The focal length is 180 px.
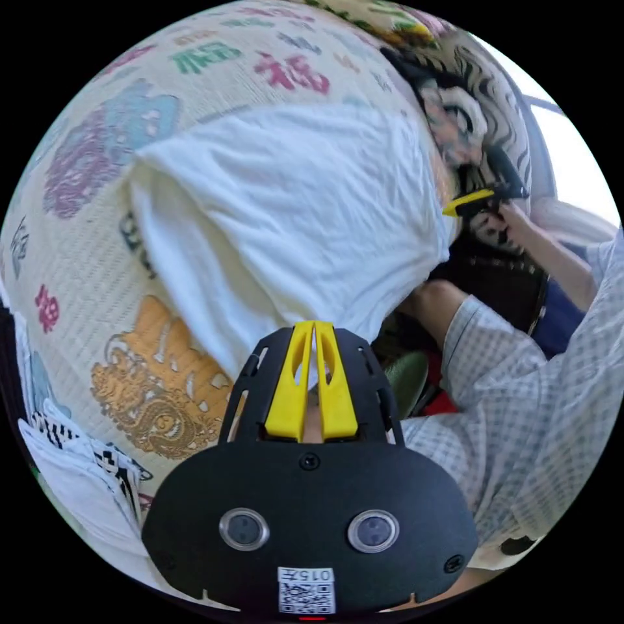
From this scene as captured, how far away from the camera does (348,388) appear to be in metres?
0.076

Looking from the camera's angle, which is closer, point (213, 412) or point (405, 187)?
point (213, 412)

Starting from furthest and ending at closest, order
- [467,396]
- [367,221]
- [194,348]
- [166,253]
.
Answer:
[467,396]
[367,221]
[194,348]
[166,253]

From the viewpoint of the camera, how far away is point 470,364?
0.292m

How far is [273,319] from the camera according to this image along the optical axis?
0.193 m

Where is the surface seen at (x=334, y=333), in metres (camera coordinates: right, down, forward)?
(0.011, 0.009, 0.109)

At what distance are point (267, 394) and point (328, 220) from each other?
195 mm

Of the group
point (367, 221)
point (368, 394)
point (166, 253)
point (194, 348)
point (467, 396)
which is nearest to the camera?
point (368, 394)

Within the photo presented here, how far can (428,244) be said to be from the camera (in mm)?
322

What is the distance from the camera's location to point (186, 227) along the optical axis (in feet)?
0.410

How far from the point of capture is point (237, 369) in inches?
7.08

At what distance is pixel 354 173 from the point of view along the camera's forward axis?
0.195 metres

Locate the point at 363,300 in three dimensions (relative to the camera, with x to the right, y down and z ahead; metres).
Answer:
(0.068, -0.026, 0.261)

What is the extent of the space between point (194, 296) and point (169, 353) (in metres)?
0.066

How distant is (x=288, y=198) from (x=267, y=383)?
177mm

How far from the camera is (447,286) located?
0.421 metres

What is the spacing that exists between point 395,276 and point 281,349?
0.845ft

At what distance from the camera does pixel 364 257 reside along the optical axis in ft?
0.782

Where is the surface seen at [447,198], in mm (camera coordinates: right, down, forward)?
(359, -327, 357)

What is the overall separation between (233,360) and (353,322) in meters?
0.172

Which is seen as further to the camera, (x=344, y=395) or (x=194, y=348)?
(x=194, y=348)

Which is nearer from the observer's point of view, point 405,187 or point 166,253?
point 166,253
